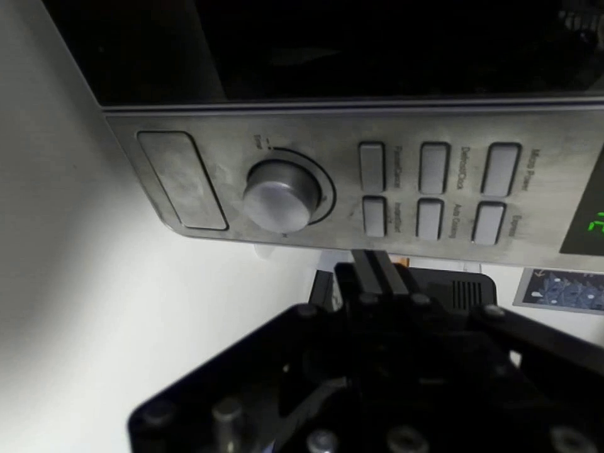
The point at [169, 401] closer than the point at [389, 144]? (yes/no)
Yes
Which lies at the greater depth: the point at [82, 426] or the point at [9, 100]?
The point at [82, 426]
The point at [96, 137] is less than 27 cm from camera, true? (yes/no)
Yes
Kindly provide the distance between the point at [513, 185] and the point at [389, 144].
Approx. 4.4 cm
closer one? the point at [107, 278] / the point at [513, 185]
The point at [513, 185]
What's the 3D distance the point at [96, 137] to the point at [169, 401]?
Approx. 14.4 cm
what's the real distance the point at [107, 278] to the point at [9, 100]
Approx. 8.8 cm
